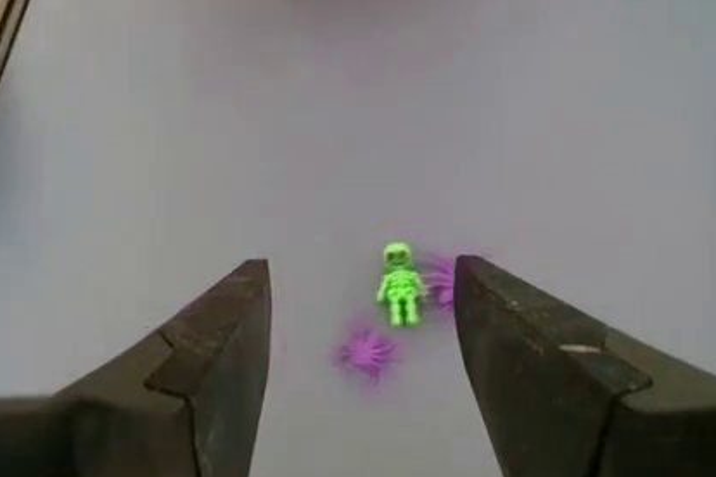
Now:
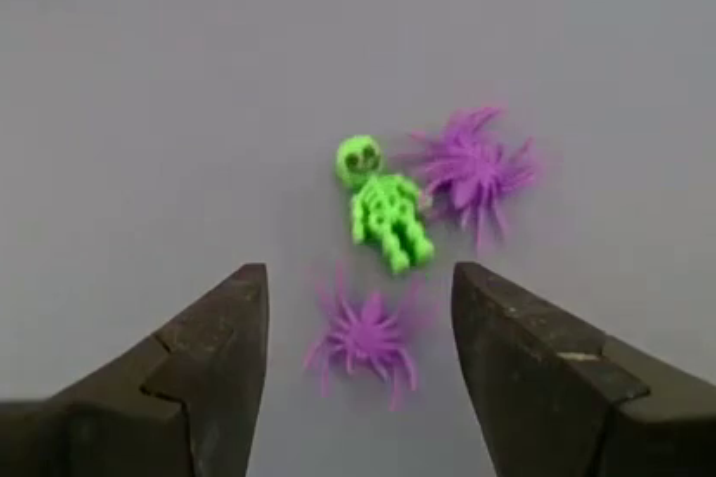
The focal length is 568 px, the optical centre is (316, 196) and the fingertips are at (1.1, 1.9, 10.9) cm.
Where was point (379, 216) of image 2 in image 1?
[394, 292]
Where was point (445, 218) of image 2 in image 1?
[433, 305]
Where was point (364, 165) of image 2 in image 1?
[397, 260]
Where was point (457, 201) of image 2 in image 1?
[442, 299]
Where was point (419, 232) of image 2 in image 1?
[413, 309]
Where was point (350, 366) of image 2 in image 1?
[353, 370]
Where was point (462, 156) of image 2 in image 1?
[453, 275]
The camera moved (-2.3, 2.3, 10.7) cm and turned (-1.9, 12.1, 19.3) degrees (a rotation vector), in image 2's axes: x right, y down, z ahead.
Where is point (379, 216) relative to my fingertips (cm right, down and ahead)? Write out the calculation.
In image 1: (394, 292)
Lens distortion: small
With the camera's turn undone = (394, 292) rotated by (1.9, -12.1, -19.3) degrees = (299, 261)
Disparity in x = 299 − 379 = -80 px
Pixels from centre = 299 − 316 = -17 px
Depth = (focal length × move right − pixels from centre × move ahead) ÷ disparity = (568 × (-2.3) − (-17) × 10.7) ÷ (-80) = (-1306.4 − (-181.9)) ÷ (-80) = -1124.5 ÷ (-80) = 14.1 cm
Right of the camera = (x − centre x) × depth ÷ focal length = (379 − 316) × 14.1 ÷ 568 = 1.6 cm
Down from the camera = (y − centre y) × depth ÷ focal length = (216 − 196) × 14.1 ÷ 568 = 0.5 cm
Offset = (right, down, depth) − fingertips = (1.6, 0.5, 14.1) − (1.1, 1.9, 10.9) = (0.5, -1.4, 3.2) cm
Between the fingers? no
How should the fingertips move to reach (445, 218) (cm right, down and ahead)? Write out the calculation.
In image 1: (433, 305)
Lens distortion: small
With the camera's turn undone = (433, 305) rotated by (1.9, -12.1, -19.3) degrees = (339, 260)
Disparity in x = 339 − 445 = -106 px
Pixels from centre = 339 − 316 = 23 px
Depth = (focal length × move right − pixels from centre × move ahead) ÷ disparity = (568 × (-2.3) − 23 × 10.7) ÷ (-106) = (-1306.4 − 246.1) ÷ (-106) = -1552.5 ÷ (-106) = 14.6 cm
Right of the camera = (x − centre x) × depth ÷ focal length = (445 − 316) × 14.6 ÷ 568 = 3.3 cm
Down from the camera = (y − centre y) × depth ÷ focal length = (218 − 196) × 14.6 ÷ 568 = 0.6 cm
Offset = (right, down, depth) − fingertips = (3.3, 0.6, 14.6) − (1.1, 1.9, 10.9) = (2.2, -1.3, 3.7) cm
Between the fingers? no
